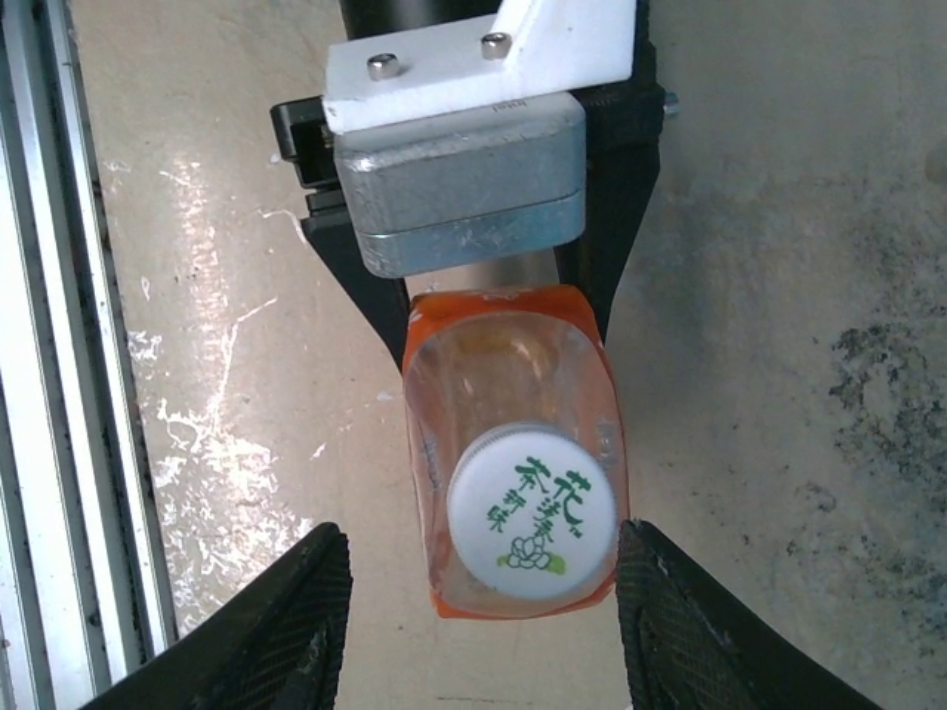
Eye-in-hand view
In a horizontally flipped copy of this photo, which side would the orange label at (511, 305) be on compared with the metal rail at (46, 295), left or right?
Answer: left
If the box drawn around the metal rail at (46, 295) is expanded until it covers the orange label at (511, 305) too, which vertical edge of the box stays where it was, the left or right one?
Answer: left
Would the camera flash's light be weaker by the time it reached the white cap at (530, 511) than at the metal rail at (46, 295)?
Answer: no
